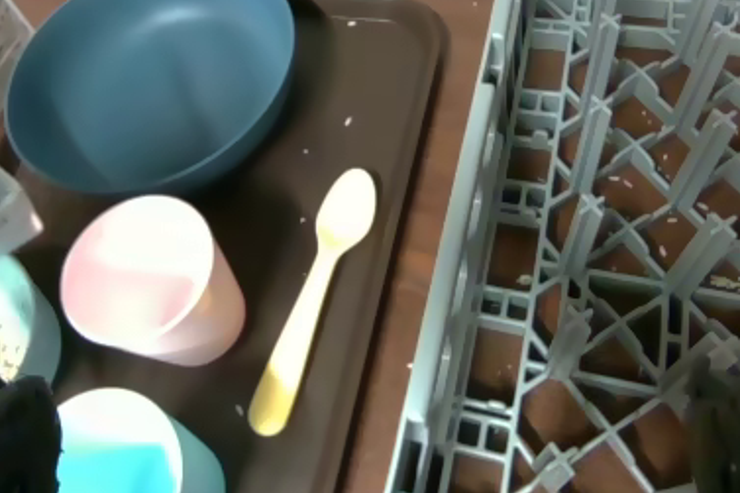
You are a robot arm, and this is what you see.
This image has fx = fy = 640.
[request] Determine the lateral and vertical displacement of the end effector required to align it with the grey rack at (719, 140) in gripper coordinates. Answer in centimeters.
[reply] Right 17.5 cm; down 3.3 cm.
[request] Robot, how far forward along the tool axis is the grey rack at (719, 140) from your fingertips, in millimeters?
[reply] About 223 mm.
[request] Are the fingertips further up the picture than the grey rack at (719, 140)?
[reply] No.
